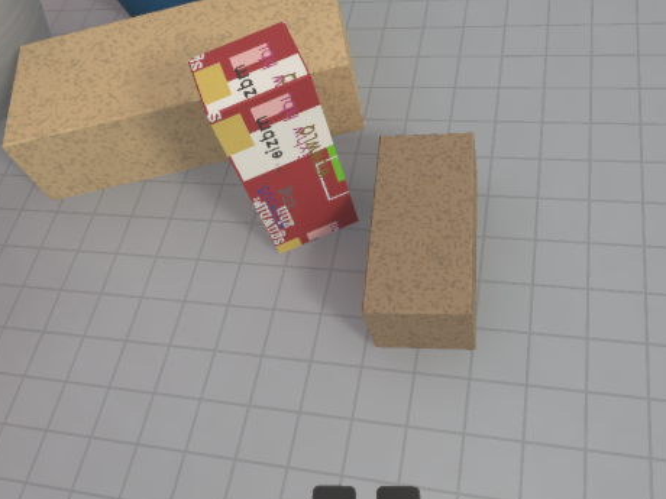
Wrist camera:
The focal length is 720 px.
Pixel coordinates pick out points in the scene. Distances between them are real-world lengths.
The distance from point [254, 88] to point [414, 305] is 10.1 centimetres.
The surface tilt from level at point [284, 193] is 90 deg.
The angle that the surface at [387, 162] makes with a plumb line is 90 deg.
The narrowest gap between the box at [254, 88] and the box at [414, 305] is 1.3 centimetres.
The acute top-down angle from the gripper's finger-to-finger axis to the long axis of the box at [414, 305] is 85 deg.
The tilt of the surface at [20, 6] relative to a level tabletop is 83 deg.
